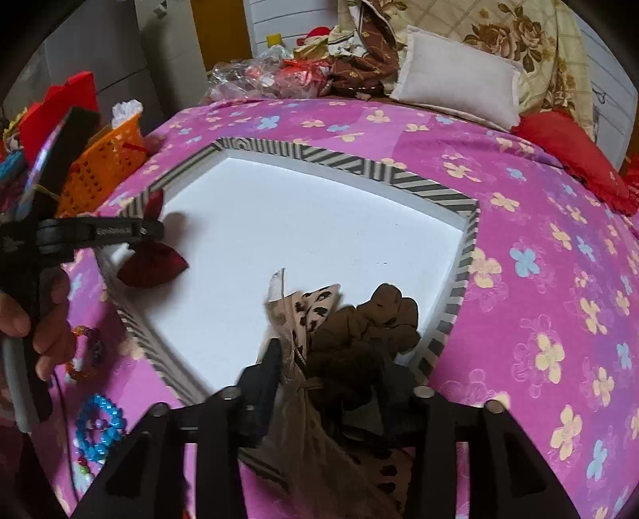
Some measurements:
**Question:** distance the surface at (275,290) and the surface at (232,327)
(in millimeters)
**Answer:** The surface at (275,290) and the surface at (232,327) sit about 40 millimetres from each other.

**Question:** From the camera, how far is the surface at (248,272), in millimeters?
**Answer:** The distance between the lens and the surface at (248,272) is 183 millimetres.

**Question:** Please give distance of the surface at (157,232) from the surface at (248,272). (in millimeters)
**Answer:** The 3D distance between the surface at (157,232) and the surface at (248,272) comes to 106 millimetres.

**Question:** Is it the surface at (275,290) or the surface at (175,234) that's closer to the camera?
**Answer:** The nearer to the camera, of the surface at (275,290) and the surface at (175,234), is the surface at (275,290).

